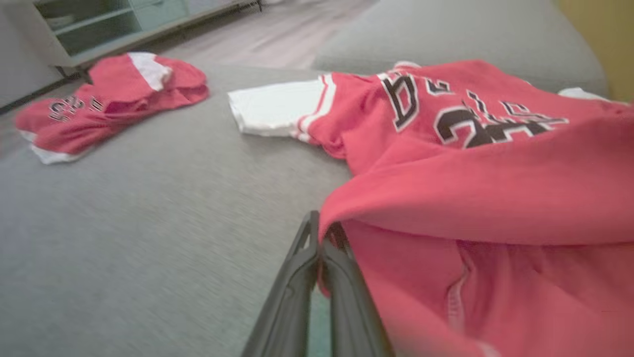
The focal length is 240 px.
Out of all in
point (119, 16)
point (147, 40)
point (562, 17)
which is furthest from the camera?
point (147, 40)

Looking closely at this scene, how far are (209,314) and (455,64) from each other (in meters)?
0.305

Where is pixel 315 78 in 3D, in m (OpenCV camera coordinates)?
(-0.003, -0.166, 0.337)

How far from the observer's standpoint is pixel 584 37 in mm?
472

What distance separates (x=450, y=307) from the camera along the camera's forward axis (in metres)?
0.109

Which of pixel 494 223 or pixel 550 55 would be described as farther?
pixel 550 55

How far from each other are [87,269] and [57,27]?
2139 millimetres

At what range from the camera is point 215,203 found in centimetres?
18.0

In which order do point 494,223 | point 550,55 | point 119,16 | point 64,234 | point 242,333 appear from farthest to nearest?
point 119,16 > point 550,55 > point 64,234 > point 242,333 > point 494,223

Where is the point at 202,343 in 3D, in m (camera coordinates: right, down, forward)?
(-0.058, 0.074, 0.122)

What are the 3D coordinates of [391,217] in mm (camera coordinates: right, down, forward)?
(30, 8, 100)

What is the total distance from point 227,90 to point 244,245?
0.256 metres

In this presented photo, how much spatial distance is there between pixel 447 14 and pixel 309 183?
59.1 cm

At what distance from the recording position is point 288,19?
223.9cm

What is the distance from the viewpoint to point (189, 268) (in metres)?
0.149

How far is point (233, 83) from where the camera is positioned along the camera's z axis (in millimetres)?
348

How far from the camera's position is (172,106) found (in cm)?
29.4

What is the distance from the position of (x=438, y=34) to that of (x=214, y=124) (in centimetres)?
46.5

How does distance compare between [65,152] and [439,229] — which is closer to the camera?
[439,229]

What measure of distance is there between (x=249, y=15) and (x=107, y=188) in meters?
3.035

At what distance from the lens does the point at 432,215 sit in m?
0.100

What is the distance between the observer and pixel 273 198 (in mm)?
175

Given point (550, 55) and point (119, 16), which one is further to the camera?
point (119, 16)
